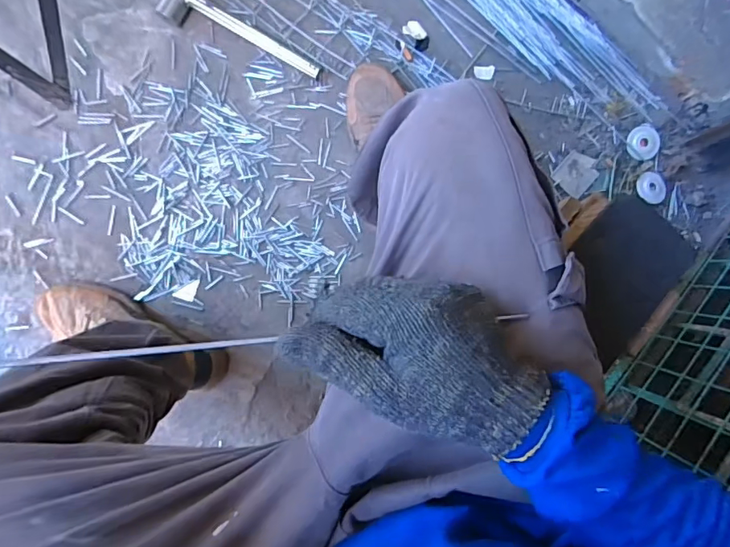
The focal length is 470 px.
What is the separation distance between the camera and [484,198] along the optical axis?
1.062 feet

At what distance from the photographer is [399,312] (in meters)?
0.26

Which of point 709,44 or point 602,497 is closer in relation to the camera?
point 602,497

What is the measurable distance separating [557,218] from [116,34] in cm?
80.3

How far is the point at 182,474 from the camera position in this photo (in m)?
0.39

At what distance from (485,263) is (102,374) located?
45.4 cm

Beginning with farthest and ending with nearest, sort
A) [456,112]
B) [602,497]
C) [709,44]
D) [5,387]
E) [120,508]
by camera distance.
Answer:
[709,44] > [5,387] > [120,508] > [456,112] > [602,497]

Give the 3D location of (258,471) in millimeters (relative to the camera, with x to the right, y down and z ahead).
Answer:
(-79, 154, 378)

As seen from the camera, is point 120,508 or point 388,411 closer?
point 388,411

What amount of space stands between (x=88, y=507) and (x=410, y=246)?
28.9cm

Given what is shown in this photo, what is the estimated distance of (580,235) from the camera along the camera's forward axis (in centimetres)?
53.1

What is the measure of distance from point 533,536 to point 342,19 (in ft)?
2.66

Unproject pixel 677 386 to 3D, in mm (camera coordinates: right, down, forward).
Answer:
(477, 173, 650)

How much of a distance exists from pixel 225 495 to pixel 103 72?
74.5cm

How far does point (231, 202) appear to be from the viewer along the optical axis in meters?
0.83

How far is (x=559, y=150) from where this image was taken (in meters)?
0.81

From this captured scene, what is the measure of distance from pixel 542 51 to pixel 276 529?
82.2cm

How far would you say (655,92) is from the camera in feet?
2.58

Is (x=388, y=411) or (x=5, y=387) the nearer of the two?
(x=388, y=411)

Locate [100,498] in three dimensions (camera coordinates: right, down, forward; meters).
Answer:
(-0.184, 0.161, 0.366)

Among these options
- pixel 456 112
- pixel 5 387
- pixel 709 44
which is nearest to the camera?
pixel 456 112

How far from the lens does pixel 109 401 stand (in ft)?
1.71

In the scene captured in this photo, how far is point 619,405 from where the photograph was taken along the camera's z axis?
736 millimetres
